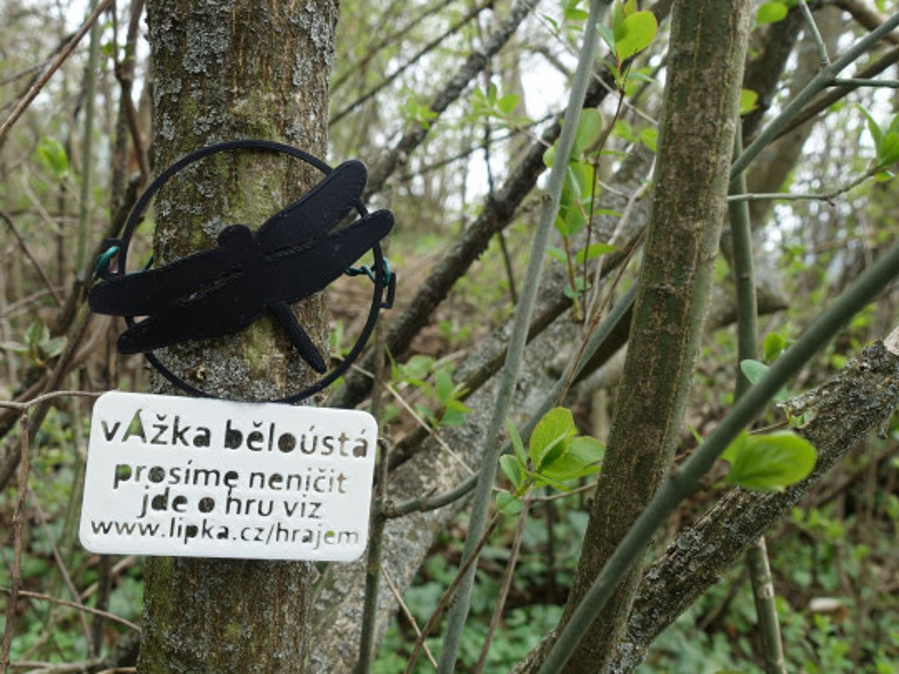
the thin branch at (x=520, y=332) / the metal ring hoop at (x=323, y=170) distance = 86 mm
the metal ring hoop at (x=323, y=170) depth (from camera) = 297 mm
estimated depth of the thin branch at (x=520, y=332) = 318 mm
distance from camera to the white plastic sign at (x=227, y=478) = 296 mm
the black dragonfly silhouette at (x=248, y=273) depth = 282 mm
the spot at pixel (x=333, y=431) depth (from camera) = 306 mm
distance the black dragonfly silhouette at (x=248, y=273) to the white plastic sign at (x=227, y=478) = 65 mm
